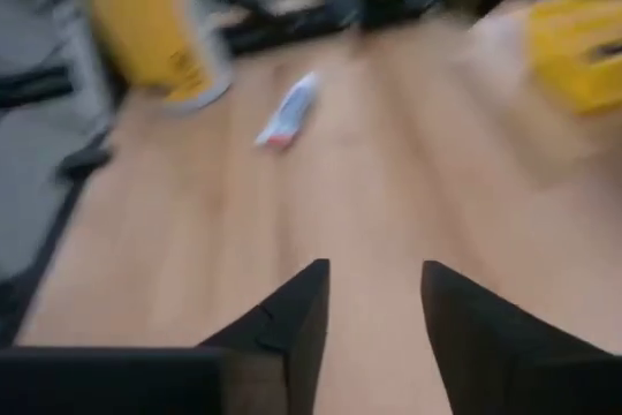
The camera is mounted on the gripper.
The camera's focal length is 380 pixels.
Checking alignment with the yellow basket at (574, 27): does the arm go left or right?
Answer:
right
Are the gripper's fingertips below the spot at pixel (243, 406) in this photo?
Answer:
no
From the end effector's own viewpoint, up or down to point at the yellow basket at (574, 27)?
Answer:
up
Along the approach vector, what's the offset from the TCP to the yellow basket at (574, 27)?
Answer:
32.1 centimeters
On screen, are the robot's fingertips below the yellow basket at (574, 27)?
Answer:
yes
